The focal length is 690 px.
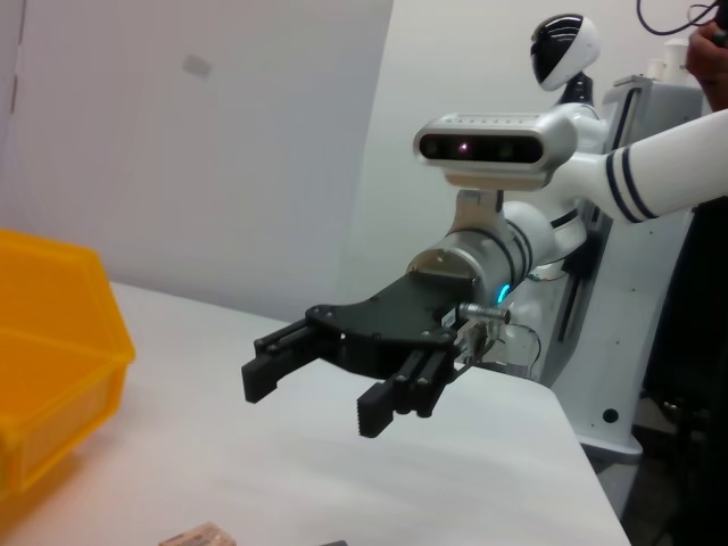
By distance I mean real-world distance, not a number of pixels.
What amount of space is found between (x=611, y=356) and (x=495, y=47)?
119.0cm

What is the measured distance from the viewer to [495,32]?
2.47m

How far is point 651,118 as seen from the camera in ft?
6.27

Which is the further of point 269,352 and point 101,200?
point 101,200

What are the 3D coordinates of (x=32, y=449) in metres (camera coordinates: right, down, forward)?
(-0.151, 0.081, 0.326)

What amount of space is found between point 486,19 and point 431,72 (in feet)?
0.84

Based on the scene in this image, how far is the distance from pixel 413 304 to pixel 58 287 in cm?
21.1

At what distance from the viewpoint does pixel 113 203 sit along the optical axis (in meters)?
0.80

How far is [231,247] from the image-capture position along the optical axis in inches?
31.68

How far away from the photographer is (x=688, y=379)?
196.3cm

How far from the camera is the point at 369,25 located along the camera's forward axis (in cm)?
76.2

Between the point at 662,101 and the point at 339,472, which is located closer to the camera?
the point at 339,472

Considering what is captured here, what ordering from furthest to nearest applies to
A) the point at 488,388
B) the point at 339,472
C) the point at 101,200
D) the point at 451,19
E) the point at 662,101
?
the point at 451,19 → the point at 662,101 → the point at 101,200 → the point at 488,388 → the point at 339,472

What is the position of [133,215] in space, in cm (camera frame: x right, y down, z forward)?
(-25.5, -6.9, 79.8)

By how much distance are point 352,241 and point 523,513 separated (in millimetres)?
2172

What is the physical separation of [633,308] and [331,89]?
4.637ft

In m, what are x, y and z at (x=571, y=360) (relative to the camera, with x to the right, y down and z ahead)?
(0.603, 0.237, 1.953)

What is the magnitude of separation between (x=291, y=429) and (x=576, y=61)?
1.71 metres

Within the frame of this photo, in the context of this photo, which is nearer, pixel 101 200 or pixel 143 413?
pixel 143 413

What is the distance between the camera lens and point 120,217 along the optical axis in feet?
2.62

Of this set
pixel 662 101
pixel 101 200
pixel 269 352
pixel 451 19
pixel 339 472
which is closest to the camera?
pixel 269 352

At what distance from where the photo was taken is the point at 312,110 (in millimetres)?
778

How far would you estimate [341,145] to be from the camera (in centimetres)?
78.5
